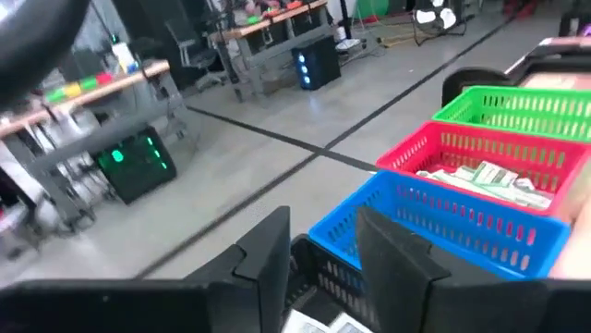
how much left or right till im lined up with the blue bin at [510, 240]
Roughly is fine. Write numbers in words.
Right: sixteen centimetres

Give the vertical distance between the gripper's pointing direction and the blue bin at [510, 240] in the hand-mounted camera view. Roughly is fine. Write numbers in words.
Down: eight centimetres

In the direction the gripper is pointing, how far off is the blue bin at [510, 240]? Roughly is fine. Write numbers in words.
Ten centimetres

